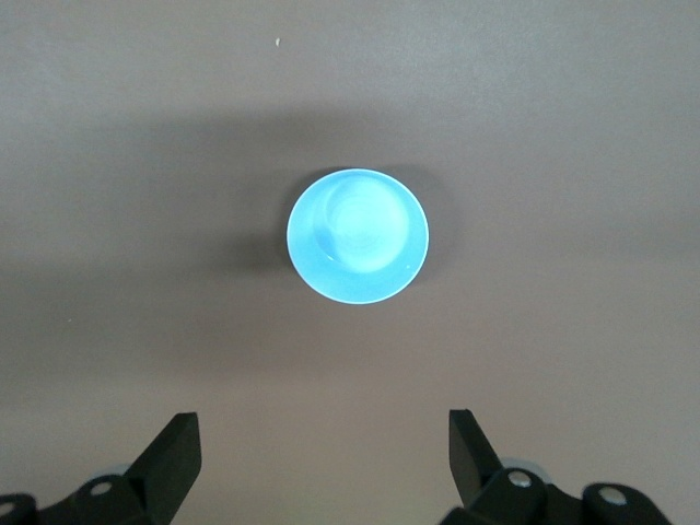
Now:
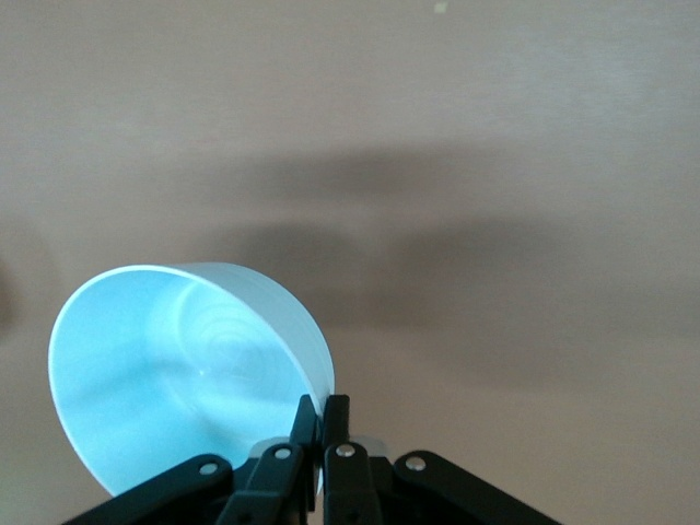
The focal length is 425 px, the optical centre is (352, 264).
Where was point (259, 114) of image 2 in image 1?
[148, 108]
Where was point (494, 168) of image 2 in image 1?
[326, 154]
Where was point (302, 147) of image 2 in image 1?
[185, 135]
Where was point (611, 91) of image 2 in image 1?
[396, 104]
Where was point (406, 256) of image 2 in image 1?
[270, 217]
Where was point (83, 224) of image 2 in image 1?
out of view
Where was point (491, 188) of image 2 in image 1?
[325, 168]
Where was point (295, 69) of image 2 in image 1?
[176, 75]
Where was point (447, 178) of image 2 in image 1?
[295, 161]
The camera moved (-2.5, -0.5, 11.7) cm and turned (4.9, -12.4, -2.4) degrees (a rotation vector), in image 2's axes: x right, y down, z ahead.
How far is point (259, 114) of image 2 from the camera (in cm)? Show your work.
Same point in image 1: (148, 108)
Lens distortion: small
With the camera's turn undone = (148, 108) rotated by (-4.9, 12.4, 2.4) degrees = (261, 152)
Disparity in y = 152 - 114 = 38 px
Pixels from centre = 152 - 264 = -112 px
Depth = (focal length * move down - pixels from centre * move ahead) / disparity = (425 * (-0.5) - (-112) * 11.7) / 38 = (-212.5 - (-1310.4)) / 38 = 1097.9 / 38 = 28.9 cm
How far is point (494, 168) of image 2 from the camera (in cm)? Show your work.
Same point in image 1: (326, 154)
Lens distortion: small
With the camera's turn undone = (326, 154) rotated by (-4.9, 12.4, 2.4) degrees = (422, 192)
Disparity in x = 422 - 494 = -72 px
Pixels from centre = 422 - 352 = 70 px
Depth = (focal length * move right - pixels from centre * move ahead) / disparity = (425 * (-2.5) - 70 * 11.7) / (-72) = (-1062.5 - 819) / (-72) = -1881.5 / (-72) = 26.1 cm
